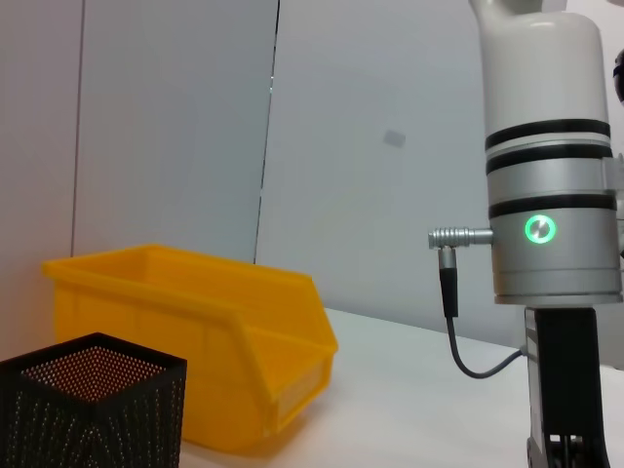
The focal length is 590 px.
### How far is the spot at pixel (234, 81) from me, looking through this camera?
80.5 centimeters

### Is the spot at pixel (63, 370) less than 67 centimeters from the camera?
yes

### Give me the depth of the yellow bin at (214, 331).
43.6 centimeters

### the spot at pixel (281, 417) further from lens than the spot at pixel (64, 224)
no

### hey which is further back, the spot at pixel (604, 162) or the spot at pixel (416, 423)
the spot at pixel (416, 423)

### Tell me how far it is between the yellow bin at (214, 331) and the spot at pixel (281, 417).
8.3 centimeters

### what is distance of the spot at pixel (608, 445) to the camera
55.3 centimeters

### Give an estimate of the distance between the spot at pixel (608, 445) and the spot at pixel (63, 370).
48.1 centimeters

